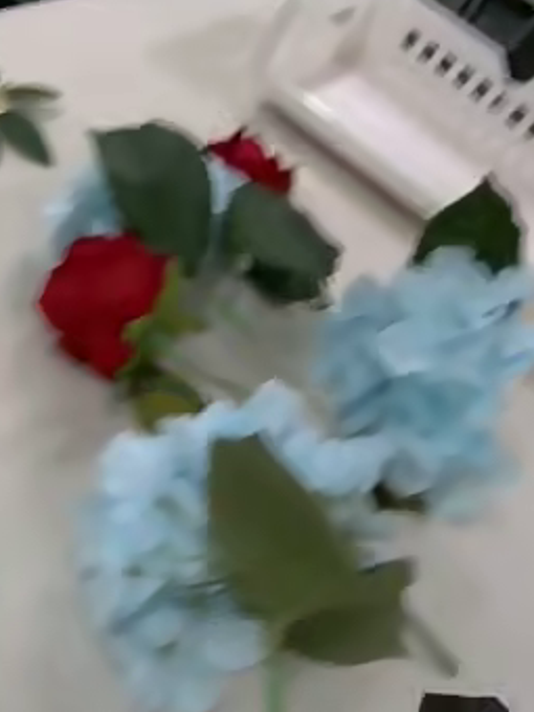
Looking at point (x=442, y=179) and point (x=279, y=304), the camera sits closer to point (x=279, y=304).
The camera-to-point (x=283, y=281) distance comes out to 61 centimeters.
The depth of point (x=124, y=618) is 38 centimeters.
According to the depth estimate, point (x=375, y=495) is 53 centimeters from the camera.
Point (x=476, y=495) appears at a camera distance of 56 centimeters.
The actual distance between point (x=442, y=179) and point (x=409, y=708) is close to 61 centimeters.
